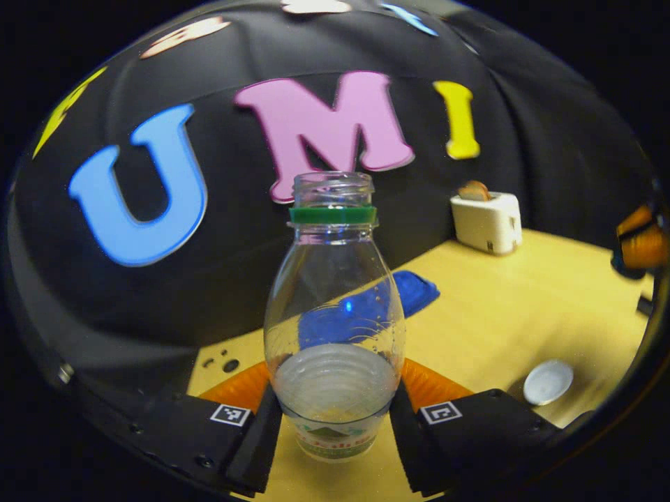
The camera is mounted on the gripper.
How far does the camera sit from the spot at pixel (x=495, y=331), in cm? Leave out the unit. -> 31.2
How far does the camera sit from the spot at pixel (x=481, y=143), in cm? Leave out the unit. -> 54.0
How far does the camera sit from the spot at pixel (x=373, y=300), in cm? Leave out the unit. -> 7.7
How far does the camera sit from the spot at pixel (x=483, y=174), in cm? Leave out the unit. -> 59.5
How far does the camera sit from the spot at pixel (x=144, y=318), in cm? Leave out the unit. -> 39.5
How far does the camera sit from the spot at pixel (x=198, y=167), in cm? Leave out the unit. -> 34.4
